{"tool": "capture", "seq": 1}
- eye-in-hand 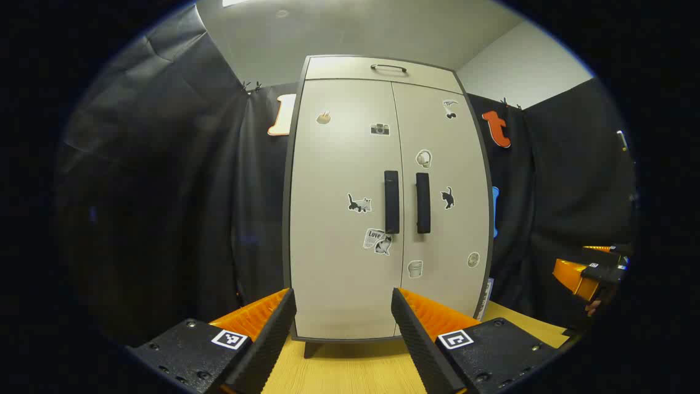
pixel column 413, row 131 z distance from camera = 44.6 cm
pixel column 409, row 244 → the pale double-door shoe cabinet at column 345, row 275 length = 15.8 cm
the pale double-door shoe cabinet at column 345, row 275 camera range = 39.2 cm
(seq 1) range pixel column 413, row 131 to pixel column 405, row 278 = 39.5 cm
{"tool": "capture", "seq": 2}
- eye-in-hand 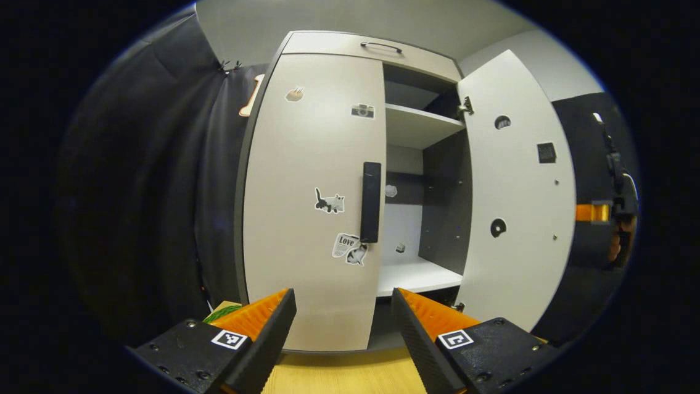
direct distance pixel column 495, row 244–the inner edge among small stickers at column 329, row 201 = 34.2 cm
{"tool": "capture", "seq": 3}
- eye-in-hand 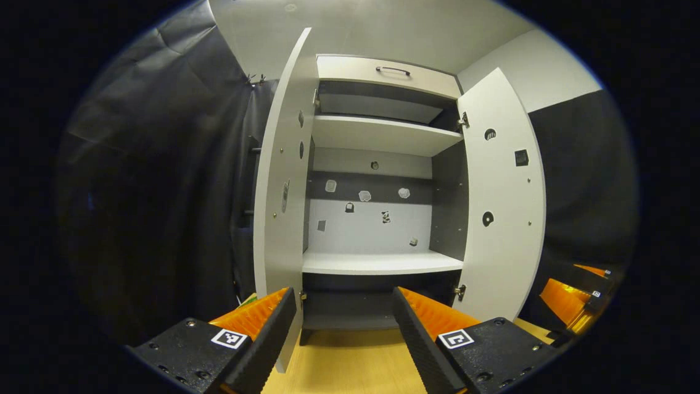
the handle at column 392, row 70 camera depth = 50.6 cm
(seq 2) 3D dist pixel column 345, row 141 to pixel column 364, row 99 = 11.6 cm
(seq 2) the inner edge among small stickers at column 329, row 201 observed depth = 32.8 cm
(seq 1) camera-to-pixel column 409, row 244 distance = 40.5 cm
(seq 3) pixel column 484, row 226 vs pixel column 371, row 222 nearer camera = Pixel column 484, row 226
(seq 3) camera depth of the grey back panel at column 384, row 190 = 76.6 cm
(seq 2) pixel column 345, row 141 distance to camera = 33.9 cm
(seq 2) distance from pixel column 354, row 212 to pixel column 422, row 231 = 43.2 cm
